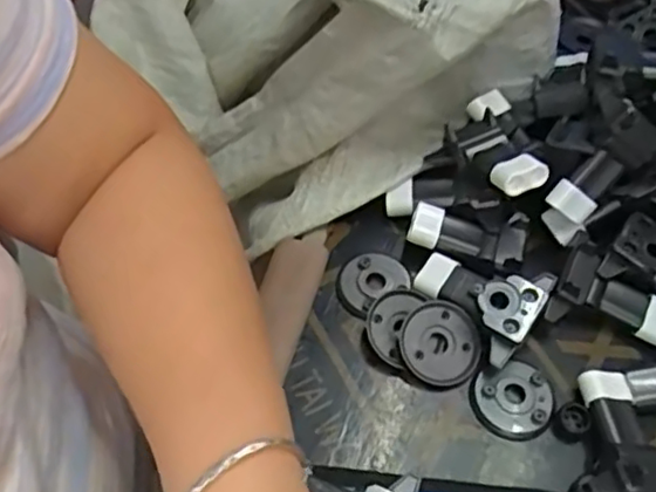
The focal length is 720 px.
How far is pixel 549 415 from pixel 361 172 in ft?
0.551

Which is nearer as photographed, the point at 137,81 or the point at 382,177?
the point at 137,81

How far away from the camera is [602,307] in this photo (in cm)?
39.2

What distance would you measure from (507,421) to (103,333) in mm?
204

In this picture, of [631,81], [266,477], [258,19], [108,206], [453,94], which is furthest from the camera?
[258,19]

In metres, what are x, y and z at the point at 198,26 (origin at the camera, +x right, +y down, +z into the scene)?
(-0.146, -0.248, 0.808)

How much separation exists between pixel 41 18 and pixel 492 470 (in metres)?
0.283

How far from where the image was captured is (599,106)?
1.315 feet

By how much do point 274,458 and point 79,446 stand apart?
0.142 metres

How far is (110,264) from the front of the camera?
29.0 centimetres

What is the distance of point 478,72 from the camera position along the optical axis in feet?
1.439

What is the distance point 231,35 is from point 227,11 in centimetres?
3.7

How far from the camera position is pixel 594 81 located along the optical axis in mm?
410

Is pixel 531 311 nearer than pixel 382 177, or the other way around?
pixel 531 311

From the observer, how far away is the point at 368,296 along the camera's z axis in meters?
0.397

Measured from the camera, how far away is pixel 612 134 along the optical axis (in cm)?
38.7

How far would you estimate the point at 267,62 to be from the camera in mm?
710

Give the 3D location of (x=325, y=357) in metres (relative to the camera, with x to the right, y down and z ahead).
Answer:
(-0.002, 0.059, 0.381)

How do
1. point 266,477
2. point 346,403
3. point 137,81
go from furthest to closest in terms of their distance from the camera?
point 346,403 > point 137,81 > point 266,477

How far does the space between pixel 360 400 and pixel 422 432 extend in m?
0.035

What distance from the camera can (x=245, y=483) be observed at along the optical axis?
9.57 inches

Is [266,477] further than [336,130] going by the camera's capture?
No

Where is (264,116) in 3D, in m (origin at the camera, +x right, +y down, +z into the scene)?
(-0.040, -0.082, 0.452)
